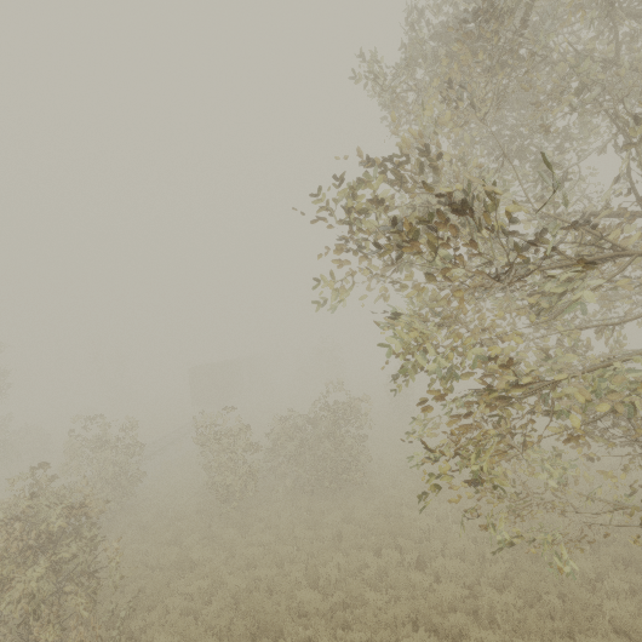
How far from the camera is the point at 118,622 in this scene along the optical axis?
8.93m

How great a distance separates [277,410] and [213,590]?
28157 mm

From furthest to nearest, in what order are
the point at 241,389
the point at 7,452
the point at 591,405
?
the point at 241,389 > the point at 7,452 > the point at 591,405

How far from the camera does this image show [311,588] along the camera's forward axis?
10344 millimetres

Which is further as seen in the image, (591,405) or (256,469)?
(256,469)

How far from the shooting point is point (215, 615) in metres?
8.68

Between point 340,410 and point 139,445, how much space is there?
829 centimetres

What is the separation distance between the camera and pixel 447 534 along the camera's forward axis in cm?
1180

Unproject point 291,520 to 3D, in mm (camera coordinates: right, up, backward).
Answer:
(-1087, -7160, -13550)

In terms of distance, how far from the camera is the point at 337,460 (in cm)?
1614

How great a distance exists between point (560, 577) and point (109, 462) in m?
15.1

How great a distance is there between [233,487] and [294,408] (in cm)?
2395

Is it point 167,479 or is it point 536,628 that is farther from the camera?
point 167,479

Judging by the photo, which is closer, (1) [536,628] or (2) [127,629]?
(1) [536,628]

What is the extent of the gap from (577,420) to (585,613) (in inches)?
289

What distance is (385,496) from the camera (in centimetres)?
1533

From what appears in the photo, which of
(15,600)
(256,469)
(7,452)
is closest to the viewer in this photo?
(15,600)

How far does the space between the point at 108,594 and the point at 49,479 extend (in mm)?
3729

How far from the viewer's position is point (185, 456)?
76.3 feet

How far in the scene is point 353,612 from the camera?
9265 mm

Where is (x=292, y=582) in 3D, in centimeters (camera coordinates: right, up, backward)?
(-77, -692, -995)

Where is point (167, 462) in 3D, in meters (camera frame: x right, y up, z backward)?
(-8.87, -8.20, -21.70)
